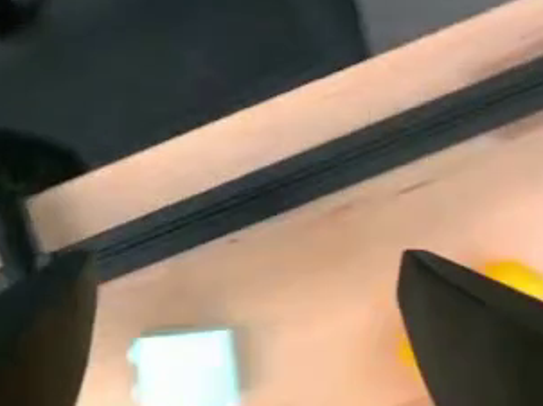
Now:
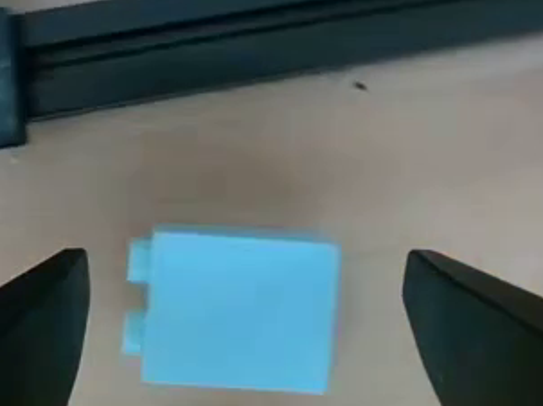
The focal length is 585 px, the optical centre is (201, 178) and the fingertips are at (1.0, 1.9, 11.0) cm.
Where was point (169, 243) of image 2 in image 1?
[144, 343]
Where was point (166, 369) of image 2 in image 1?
[153, 405]
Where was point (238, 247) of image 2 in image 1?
[176, 341]
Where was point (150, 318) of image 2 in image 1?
[141, 383]
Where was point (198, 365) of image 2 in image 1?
[165, 401]
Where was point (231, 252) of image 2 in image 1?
[173, 344]
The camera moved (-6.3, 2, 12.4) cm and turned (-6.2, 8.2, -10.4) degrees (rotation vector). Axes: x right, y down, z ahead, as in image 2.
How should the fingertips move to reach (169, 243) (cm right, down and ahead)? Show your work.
In image 1: (144, 343)
Lens distortion: small
Without the rotation = (144, 343) rotated by (6.2, -8.2, 10.4) degrees = (37, 260)
Shift in x = 37 − 169 = -132 px
Pixels from centre = 37 − 201 = -164 px
Depth = (focal length × move right − pixels from centre × move ahead) / shift = (585 × (-6.3) − (-164) × 12.4) / (-132) = (-3685.5 − (-2033.6)) / (-132) = -1651.9 / (-132) = 12.5 cm
Right of the camera = (x − centre x) × depth / focal length = (169 − 201) × 12.5 / 585 = -0.7 cm
Down from the camera = (y − centre y) × depth / focal length = (243 − 178) × 12.5 / 585 = 1.4 cm
From the fingertips = (right, down, depth) − fingertips = (-0.7, 1.4, 12.5) − (1.0, 1.9, 11.0) = (-1.7, -0.5, 1.5) cm
Would closing now pinch that exact spot? no
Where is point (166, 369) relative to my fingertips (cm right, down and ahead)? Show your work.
In image 1: (153, 405)
Lens distortion: small
Without the rotation = (153, 405) rotated by (6.2, -8.2, 10.4) degrees = (36, 320)
Shift in x = 36 − 166 = -130 px
Pixels from centre = 36 − 201 = -165 px
Depth = (focal length × move right − pixels from centre × move ahead) / shift = (585 × (-6.3) − (-165) × 12.4) / (-130) = (-3685.5 − (-2046)) / (-130) = -1639.5 / (-130) = 12.6 cm
Right of the camera = (x − centre x) × depth / focal length = (166 − 201) × 12.6 / 585 = -0.8 cm
Down from the camera = (y − centre y) × depth / focal length = (369 − 178) × 12.6 / 585 = 4.1 cm
From the fingertips = (right, down, depth) − fingertips = (-0.8, 4.1, 12.6) − (1.0, 1.9, 11.0) = (-1.8, 2.2, 1.6) cm
Would closing now pinch that exact spot? no
